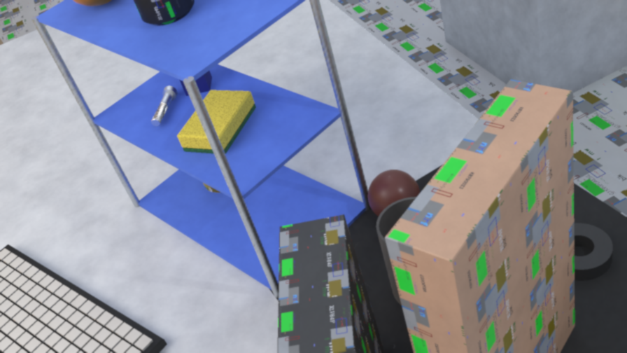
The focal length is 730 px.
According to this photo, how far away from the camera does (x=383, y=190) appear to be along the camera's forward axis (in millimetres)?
902

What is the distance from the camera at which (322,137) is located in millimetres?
1113

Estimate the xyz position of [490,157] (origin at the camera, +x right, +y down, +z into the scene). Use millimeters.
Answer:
(131, -14, 537)

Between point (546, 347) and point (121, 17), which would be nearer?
point (546, 347)

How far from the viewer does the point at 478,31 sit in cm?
229.3

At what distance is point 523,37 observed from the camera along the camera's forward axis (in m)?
2.064

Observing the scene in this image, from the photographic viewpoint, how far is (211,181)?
32.59 inches

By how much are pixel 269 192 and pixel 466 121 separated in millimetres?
305

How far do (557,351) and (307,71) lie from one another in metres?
0.688

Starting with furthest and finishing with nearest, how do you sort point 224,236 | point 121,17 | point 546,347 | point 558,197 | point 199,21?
1. point 224,236
2. point 121,17
3. point 199,21
4. point 546,347
5. point 558,197

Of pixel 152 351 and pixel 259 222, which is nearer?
pixel 152 351

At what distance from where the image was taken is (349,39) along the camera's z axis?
1309 mm

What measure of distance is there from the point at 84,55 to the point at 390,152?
77.9 centimetres

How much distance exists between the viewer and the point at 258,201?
1.029 meters

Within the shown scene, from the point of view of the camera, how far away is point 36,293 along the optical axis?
979 mm

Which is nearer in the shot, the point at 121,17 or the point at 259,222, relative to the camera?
the point at 121,17

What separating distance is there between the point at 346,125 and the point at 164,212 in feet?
1.099

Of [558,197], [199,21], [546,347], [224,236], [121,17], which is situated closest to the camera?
[558,197]

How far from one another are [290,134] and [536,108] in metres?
0.354

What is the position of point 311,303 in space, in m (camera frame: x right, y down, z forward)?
(-0.001, 0.105, 0.601)

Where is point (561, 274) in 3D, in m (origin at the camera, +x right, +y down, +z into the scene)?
(0.231, 0.092, 0.678)

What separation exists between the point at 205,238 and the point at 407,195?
28.9 cm

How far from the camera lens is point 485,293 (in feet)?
1.752
